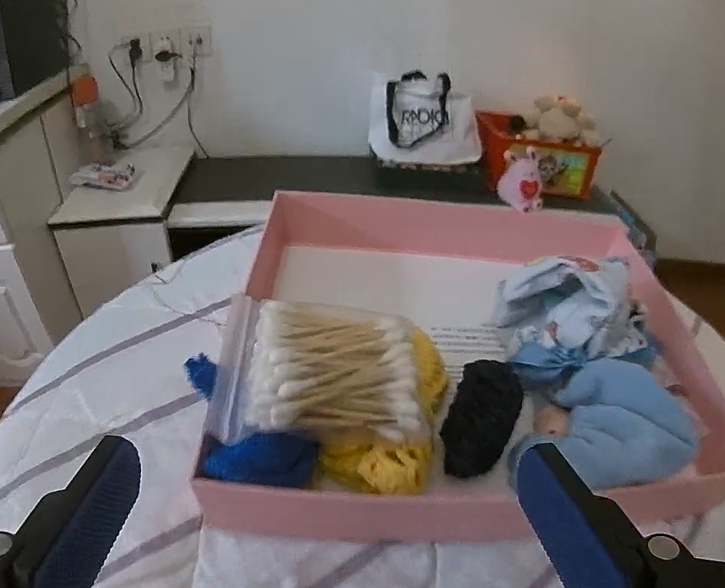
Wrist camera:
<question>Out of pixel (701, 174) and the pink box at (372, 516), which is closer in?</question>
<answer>the pink box at (372, 516)</answer>
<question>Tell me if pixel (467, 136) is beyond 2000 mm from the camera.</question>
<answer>nope</answer>
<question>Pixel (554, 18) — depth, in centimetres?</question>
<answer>116 cm</answer>
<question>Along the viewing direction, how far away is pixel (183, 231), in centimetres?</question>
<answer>106 cm</answer>
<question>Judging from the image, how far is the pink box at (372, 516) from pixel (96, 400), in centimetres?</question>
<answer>19 cm</answer>
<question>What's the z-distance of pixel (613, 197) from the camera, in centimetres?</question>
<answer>147 cm</answer>
